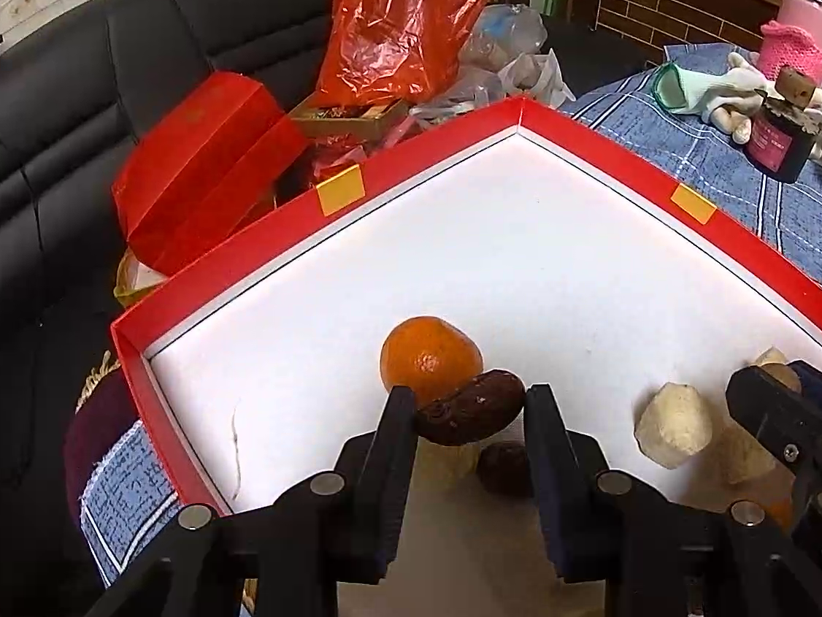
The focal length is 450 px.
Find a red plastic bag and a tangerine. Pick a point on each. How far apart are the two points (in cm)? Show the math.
Red plastic bag: at (404, 24), depth ~ 66.8 cm
Tangerine: at (432, 357), depth ~ 13.9 cm
Gap across the image ~ 46.7 cm
Depth gap = 66.8 - 13.9 = 52.9 cm
Distance = sqrt(gap across the image**2 + depth gap**2) = sqrt(46.7**2 + 52.9**2) = 70.6 cm
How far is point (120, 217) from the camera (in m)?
0.605
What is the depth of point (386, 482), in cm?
8.2
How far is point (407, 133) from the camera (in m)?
0.674
